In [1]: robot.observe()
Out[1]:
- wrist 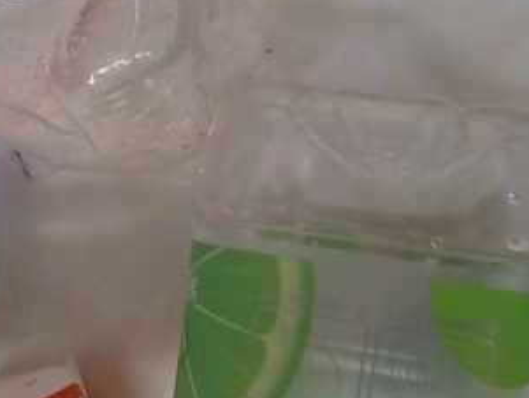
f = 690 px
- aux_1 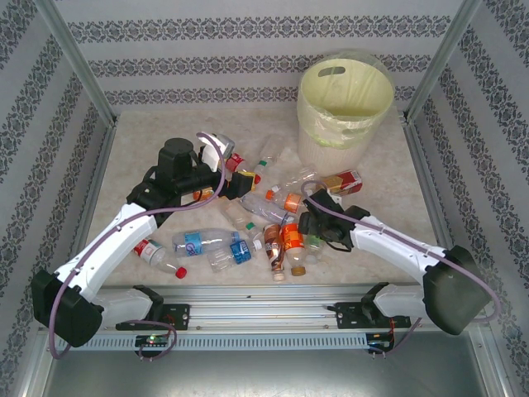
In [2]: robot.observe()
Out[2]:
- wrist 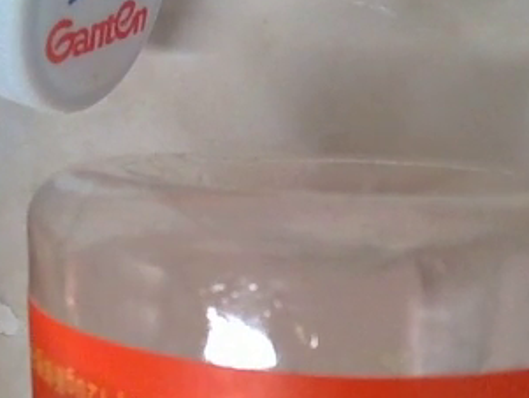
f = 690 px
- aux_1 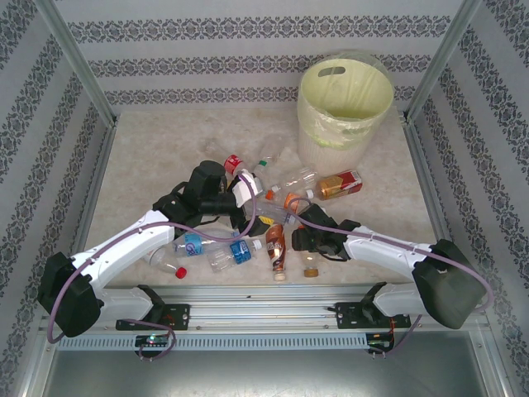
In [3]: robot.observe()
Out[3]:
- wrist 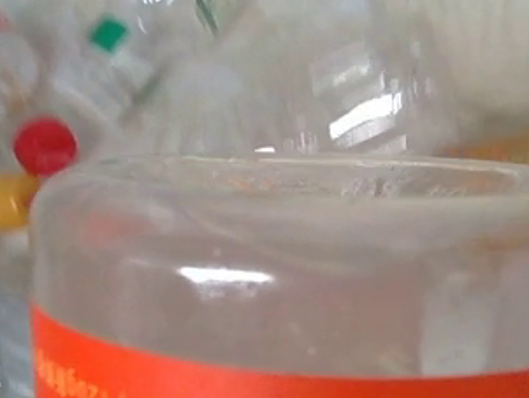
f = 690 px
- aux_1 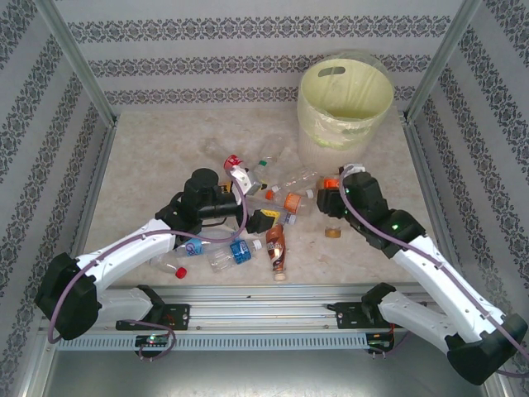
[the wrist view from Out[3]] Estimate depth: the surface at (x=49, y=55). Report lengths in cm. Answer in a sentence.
The camera is separated from the surface at (x=49, y=55) by 44.9 cm.
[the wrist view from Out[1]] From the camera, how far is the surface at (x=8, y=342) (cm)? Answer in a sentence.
The camera depth at the surface at (x=8, y=342) is 16.4 cm.
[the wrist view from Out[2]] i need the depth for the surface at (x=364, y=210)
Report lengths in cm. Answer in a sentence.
The image puts the surface at (x=364, y=210) at a depth of 5.4 cm.
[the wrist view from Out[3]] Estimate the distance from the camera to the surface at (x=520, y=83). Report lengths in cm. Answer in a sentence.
The surface at (x=520, y=83) sits 30.9 cm from the camera.
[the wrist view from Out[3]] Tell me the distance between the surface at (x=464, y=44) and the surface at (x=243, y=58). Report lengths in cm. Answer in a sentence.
The vector from the surface at (x=464, y=44) to the surface at (x=243, y=58) has a length of 14.5 cm.
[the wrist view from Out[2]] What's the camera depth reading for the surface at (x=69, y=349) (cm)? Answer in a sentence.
The z-distance from the camera to the surface at (x=69, y=349) is 5.5 cm.
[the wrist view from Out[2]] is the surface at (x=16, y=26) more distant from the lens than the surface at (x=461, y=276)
yes
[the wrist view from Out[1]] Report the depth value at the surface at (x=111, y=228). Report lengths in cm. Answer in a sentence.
Looking through the camera, the surface at (x=111, y=228) is about 16.0 cm away.
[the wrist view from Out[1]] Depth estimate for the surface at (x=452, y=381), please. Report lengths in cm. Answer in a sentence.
The z-distance from the camera to the surface at (x=452, y=381) is 8.8 cm.
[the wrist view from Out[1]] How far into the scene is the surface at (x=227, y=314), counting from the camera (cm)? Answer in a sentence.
The surface at (x=227, y=314) appears at a camera distance of 9.6 cm.
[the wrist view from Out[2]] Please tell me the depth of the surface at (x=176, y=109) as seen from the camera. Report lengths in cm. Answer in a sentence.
The surface at (x=176, y=109) sits 11.6 cm from the camera.
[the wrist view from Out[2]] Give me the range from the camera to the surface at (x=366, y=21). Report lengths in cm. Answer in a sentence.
From where the picture was taken, the surface at (x=366, y=21) is about 10.8 cm away.
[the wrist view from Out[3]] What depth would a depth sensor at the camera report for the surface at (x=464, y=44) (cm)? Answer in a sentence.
The surface at (x=464, y=44) sits 30.2 cm from the camera.
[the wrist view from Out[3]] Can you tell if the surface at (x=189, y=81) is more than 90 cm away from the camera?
no
